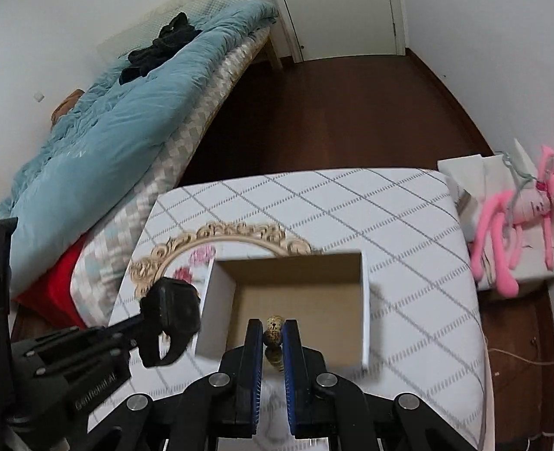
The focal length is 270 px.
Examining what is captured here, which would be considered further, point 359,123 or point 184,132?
point 359,123

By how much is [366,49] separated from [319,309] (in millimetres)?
2234

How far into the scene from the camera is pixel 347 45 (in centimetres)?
176.7

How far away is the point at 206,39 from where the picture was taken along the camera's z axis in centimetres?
96.7

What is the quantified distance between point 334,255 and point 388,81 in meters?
1.67

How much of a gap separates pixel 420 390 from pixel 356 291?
0.15 metres

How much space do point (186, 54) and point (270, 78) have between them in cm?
112.8

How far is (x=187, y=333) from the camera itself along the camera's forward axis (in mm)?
165

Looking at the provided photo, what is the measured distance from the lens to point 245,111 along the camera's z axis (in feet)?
5.22

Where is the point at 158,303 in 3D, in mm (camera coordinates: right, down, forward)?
(-81, 51, 164)

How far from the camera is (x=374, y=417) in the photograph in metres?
0.06

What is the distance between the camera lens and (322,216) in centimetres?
39.9

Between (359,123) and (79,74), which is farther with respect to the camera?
(79,74)

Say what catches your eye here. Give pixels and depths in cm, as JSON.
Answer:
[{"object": "pink plush toy", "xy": [498, 244], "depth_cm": 49.0}, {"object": "rumpled teal quilt", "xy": [118, 137], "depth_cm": 52.3}]

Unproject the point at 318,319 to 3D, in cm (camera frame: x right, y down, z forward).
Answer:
(5.1, 11.3, 30.7)

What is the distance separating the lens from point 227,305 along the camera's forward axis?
0.34 meters

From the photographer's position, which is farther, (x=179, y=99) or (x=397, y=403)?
(x=179, y=99)

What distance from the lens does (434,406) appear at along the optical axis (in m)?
0.20
